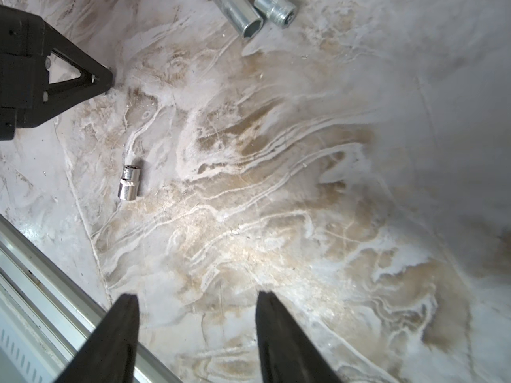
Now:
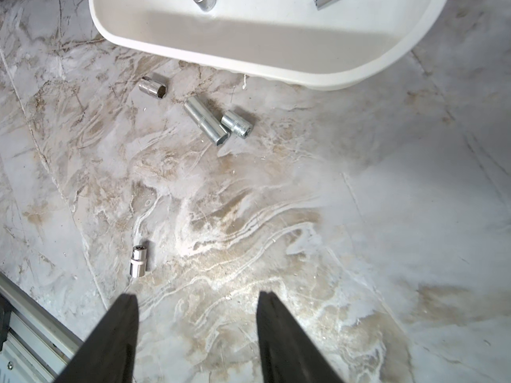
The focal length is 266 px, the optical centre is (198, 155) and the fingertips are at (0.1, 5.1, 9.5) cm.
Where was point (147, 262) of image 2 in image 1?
[140, 186]
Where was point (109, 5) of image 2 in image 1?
out of view
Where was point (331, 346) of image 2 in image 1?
[363, 296]
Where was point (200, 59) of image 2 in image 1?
out of view
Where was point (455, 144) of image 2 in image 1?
out of view
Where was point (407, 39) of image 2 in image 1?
out of view
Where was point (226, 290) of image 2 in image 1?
[234, 222]
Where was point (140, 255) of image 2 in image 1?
[132, 175]
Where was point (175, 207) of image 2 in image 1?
[179, 120]
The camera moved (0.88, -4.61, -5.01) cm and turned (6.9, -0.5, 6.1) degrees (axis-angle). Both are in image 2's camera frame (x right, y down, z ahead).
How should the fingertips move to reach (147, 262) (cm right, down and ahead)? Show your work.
Match in image 1: (140, 186)
Lens distortion: small, but non-square pixels can throw off triangulation
Depth ≈ 27.5 cm
Right of the camera ≈ -5.2 cm
Down from the camera ≈ 10.4 cm
Offset = (right, down, depth) − fingertips = (-5.2, 10.4, 27.5) − (0.1, 5.1, 9.5) = (-5.3, 5.3, 18.0) cm
Between the fingers? no
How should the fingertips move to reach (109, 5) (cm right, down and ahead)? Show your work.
Match in image 1: out of view, so can't triangulate
Depth ≈ 23.7 cm
Right of the camera ≈ -7.9 cm
Down from the camera ≈ -12.5 cm
Offset = (right, down, depth) − fingertips = (-7.9, -12.5, 23.7) − (0.1, 5.1, 9.5) = (-8.0, -17.6, 14.2) cm
Between the fingers? no
